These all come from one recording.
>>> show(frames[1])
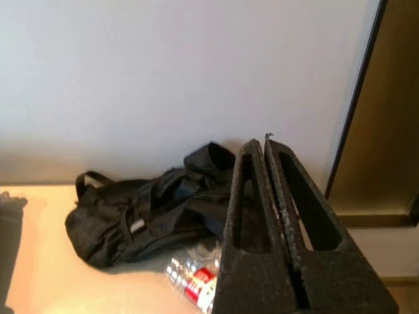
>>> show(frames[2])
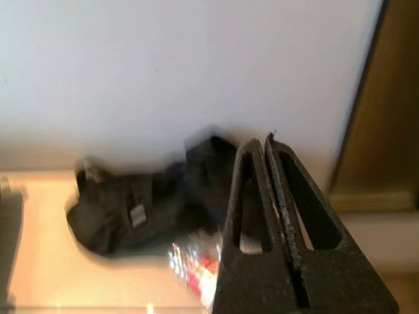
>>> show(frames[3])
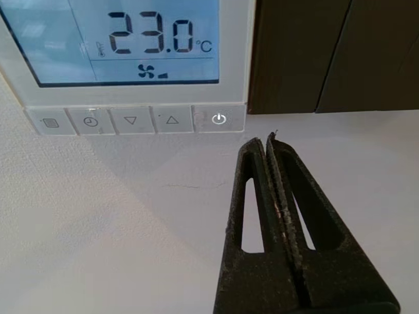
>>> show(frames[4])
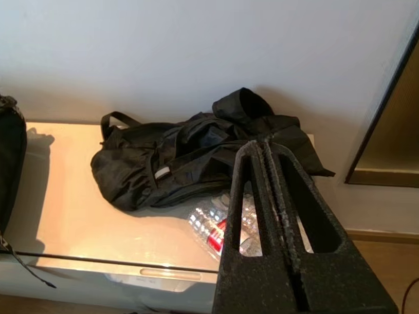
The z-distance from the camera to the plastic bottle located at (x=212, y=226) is 64 cm.
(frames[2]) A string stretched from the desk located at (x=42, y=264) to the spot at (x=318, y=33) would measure 73 cm.
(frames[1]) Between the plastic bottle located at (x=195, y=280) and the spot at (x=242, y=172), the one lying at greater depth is the plastic bottle located at (x=195, y=280).
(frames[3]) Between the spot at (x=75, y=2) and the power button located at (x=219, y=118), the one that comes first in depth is the spot at (x=75, y=2).
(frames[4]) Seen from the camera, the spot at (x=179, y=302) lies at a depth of 97 cm.
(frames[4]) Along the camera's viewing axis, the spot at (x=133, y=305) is 111 cm out.
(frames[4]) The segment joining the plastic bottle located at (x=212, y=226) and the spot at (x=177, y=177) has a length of 12 cm.
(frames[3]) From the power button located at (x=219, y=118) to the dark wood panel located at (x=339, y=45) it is 5 cm.
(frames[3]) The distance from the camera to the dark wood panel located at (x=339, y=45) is 11 cm.
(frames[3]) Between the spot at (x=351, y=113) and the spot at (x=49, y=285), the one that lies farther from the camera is the spot at (x=49, y=285).
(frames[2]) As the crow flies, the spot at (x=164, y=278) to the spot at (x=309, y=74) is 50 cm.
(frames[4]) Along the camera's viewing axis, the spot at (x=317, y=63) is 64 cm out.
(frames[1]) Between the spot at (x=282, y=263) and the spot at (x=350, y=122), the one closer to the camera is the spot at (x=282, y=263).
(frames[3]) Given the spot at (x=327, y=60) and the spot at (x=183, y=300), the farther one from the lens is the spot at (x=183, y=300).
